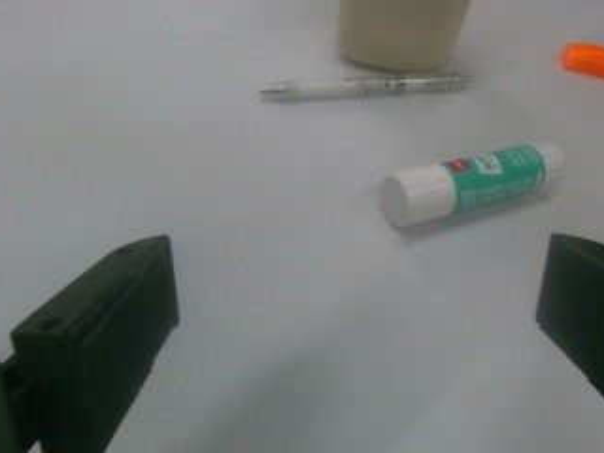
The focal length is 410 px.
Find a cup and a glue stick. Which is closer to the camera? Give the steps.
Cup: at (399, 33), depth: about 26.6 cm
Glue stick: at (435, 191), depth: about 18.4 cm
Comparison: 18.4 < 26.6
Closer to the camera: glue stick
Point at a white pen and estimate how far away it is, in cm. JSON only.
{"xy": [374, 85], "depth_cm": 26.5}
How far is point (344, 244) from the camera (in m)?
0.187
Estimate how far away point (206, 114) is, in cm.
24.1
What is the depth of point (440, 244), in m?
0.193
